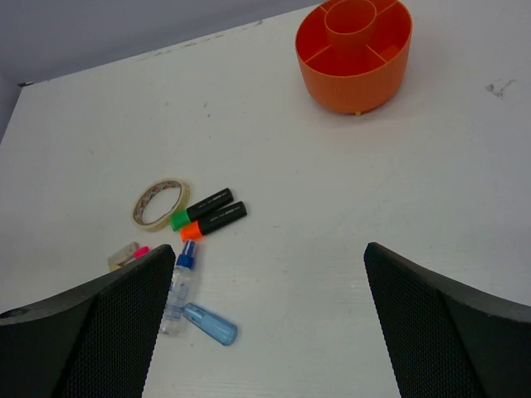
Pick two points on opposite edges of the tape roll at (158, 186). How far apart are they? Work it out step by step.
Real span ≈ 10.3 cm
Opposite edges: (137, 224), (183, 182)
Span in pixels = √((183 - 137)² + (224 - 182)²) = 62 px
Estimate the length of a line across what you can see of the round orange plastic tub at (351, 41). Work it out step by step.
Real span ≈ 14.0 cm
Opposite edges: (298, 57), (406, 57)
Span in pixels = 406 - 298 = 108 px
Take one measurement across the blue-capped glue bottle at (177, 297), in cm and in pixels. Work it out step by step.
Real span ≈ 13.4 cm
Opposite edges: (169, 334), (192, 240)
Span in pixels = √((192 - 169)² + (334 - 240)²) = 97 px
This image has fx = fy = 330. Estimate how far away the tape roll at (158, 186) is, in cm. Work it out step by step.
Distance = focal length · real span / span in pixels = 330 · 10.3 / 62 = 54.8 cm
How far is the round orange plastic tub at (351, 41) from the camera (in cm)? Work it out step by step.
Distance = focal length · real span / span in pixels = 330 · 14.0 / 108 = 42.8 cm
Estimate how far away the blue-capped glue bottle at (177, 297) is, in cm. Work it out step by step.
Distance = focal length · real span / span in pixels = 330 · 13.4 / 97 = 45.6 cm
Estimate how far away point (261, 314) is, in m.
0.418
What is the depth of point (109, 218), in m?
0.565
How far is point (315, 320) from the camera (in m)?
0.394
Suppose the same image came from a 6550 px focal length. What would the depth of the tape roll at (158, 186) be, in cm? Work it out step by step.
Distance = focal length · real span / span in pixels = 6550 · 10.3 / 62 = 1088.1 cm
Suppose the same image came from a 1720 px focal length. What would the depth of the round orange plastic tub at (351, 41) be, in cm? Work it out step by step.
Distance = focal length · real span / span in pixels = 1720 · 14.0 / 108 = 223.0 cm
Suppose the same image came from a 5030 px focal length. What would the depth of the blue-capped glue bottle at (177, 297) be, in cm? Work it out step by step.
Distance = focal length · real span / span in pixels = 5030 · 13.4 / 97 = 694.9 cm
